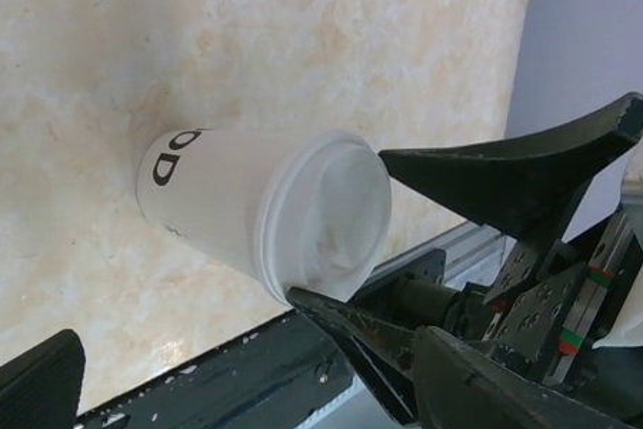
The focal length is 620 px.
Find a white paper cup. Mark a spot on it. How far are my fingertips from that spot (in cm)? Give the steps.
Where the fingertips would meet: at (247, 342), depth ≈ 14.9 cm
White paper cup: at (273, 198), depth ≈ 27.2 cm
Ahead = object depth - fingertip depth = 27.2 - 14.9 = 12.3 cm
Right of the fingertips ≈ 1.2 cm
Down from the fingertips ≈ -4.7 cm
Total distance = sqrt(ahead^2 + right^2 + down^2) = sqrt(12.3^2 + 1.2^2 + (-4.7)^2) = 13.2 cm
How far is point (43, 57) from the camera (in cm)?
28.8
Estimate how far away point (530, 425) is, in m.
0.09
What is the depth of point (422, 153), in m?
0.29
